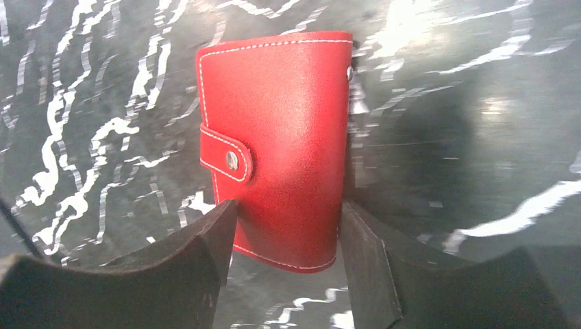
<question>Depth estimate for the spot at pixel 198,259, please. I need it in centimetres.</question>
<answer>8.8cm.</answer>
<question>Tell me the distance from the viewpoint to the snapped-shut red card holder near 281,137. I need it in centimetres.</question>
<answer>12.6cm.</answer>
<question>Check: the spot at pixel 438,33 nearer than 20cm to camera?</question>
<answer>Yes.</answer>
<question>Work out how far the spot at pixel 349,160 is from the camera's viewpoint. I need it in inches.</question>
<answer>5.7in.</answer>
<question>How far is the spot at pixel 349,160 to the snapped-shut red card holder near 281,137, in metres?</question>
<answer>0.039m.</answer>
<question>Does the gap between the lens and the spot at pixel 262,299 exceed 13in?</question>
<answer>No.</answer>
